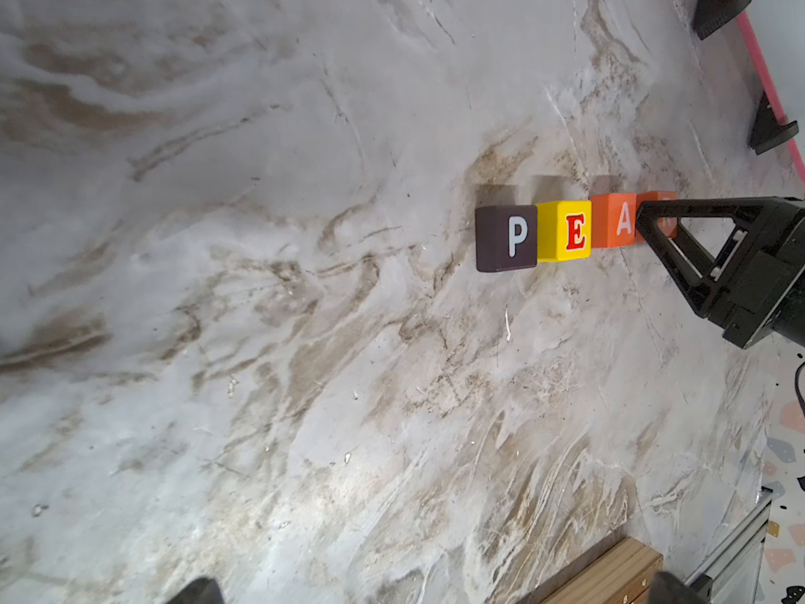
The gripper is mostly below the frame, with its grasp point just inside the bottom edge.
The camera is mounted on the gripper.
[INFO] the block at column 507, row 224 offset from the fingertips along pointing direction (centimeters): 14.7
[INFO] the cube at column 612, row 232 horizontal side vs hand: right
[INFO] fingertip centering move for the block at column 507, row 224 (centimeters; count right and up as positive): 3.5, 4.8
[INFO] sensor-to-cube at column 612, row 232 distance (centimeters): 25.8
